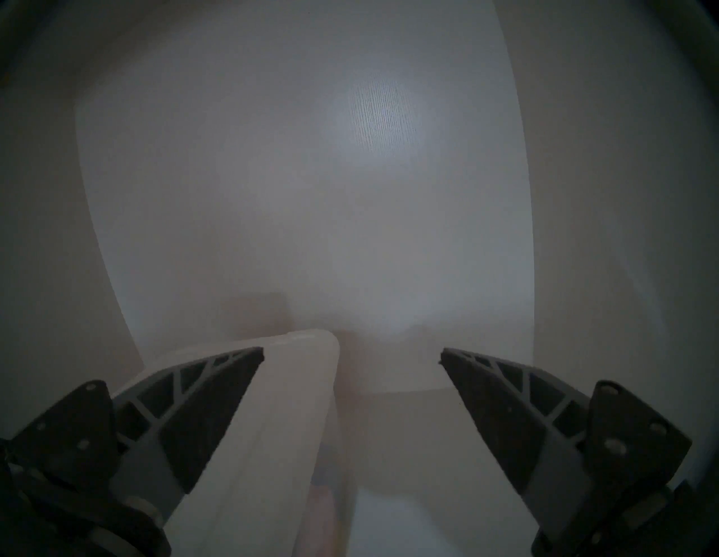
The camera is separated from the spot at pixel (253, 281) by 557 mm.
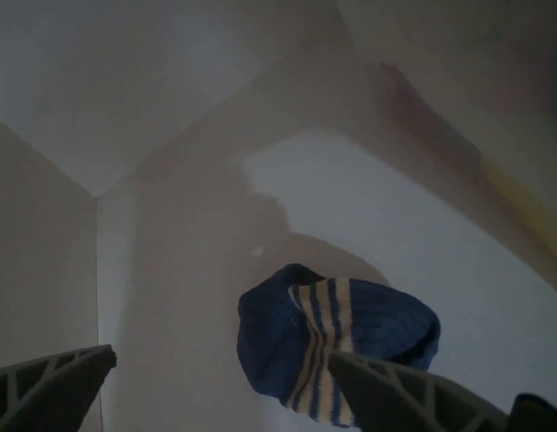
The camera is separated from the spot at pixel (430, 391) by 75 mm.
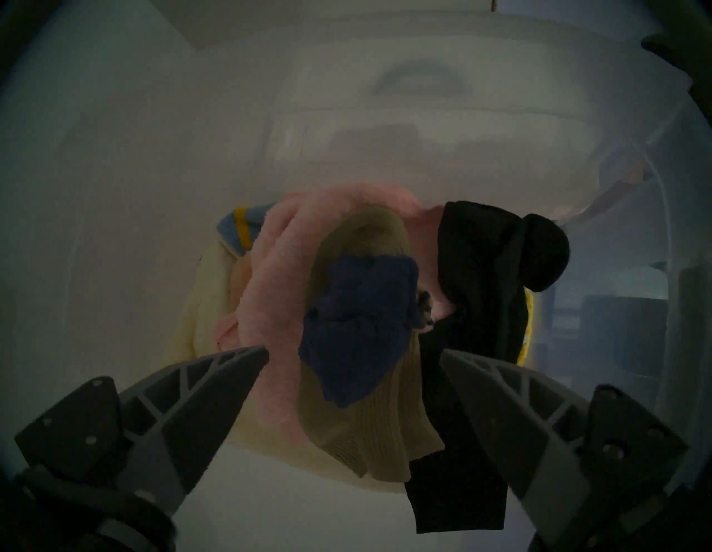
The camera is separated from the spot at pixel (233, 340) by 214 mm.
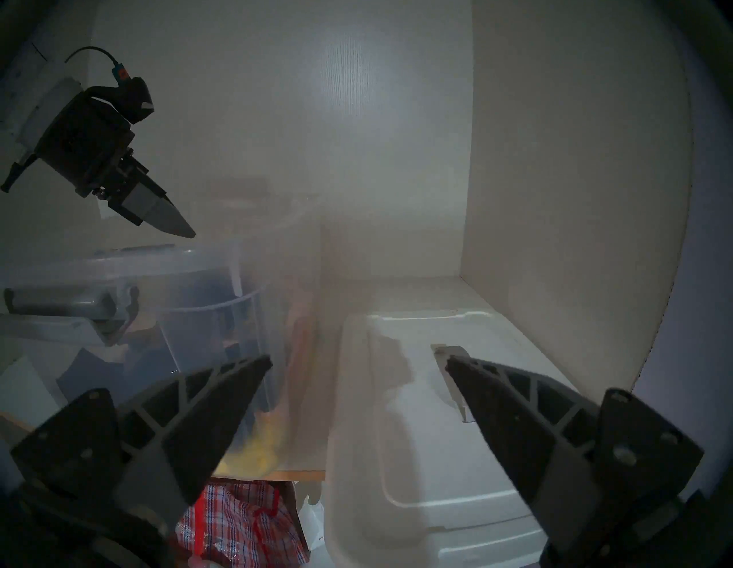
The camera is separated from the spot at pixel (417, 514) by 194 mm.
